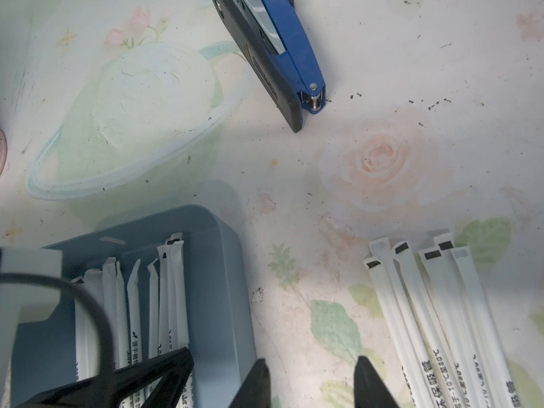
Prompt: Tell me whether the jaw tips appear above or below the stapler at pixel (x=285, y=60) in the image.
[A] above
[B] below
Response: [B]

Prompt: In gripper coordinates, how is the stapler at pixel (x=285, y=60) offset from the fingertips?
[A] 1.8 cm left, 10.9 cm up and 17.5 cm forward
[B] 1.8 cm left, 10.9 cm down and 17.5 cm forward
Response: [A]

